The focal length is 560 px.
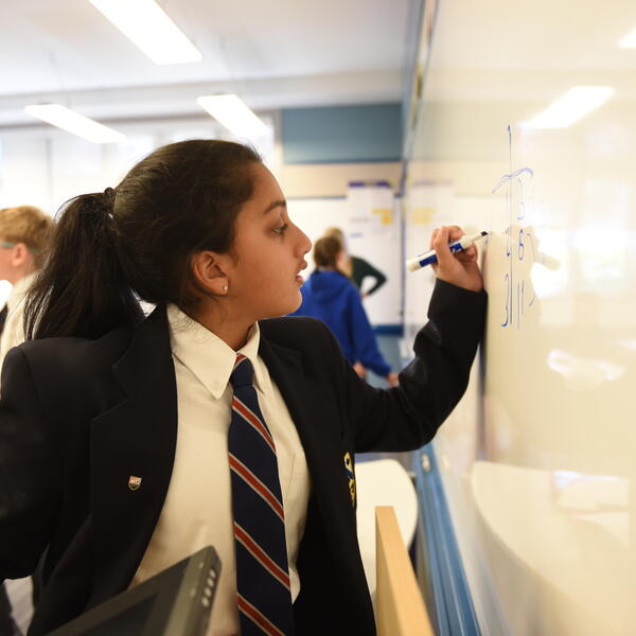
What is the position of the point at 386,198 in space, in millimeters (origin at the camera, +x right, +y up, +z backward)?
(624, 1088, -5078)

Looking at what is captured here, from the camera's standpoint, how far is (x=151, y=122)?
5418mm

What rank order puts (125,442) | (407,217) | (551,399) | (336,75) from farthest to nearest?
1. (336,75)
2. (407,217)
3. (125,442)
4. (551,399)

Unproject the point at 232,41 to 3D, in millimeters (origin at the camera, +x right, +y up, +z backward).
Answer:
(-604, 1954, -3939)

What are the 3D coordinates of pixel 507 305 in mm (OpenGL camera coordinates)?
(238, 15, -700)

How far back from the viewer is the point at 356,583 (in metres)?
0.86

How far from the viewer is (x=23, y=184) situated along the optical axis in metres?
5.83

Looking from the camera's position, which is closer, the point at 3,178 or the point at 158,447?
the point at 158,447

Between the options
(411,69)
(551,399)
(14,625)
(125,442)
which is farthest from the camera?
(411,69)

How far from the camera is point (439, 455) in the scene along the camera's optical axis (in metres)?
1.59

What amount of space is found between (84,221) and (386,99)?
4.49 meters

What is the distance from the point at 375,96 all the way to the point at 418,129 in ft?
9.37

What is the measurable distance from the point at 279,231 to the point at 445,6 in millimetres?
707

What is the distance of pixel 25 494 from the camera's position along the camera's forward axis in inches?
28.8

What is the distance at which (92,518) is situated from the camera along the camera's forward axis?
0.74 metres

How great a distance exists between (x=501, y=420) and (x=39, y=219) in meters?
1.71

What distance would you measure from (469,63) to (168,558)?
2.87ft

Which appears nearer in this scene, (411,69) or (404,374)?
(404,374)

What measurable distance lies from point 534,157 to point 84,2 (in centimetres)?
359

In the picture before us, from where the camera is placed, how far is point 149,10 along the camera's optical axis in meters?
2.55

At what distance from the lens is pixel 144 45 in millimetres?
2828

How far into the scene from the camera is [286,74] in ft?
15.1

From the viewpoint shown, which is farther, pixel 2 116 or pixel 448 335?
pixel 2 116
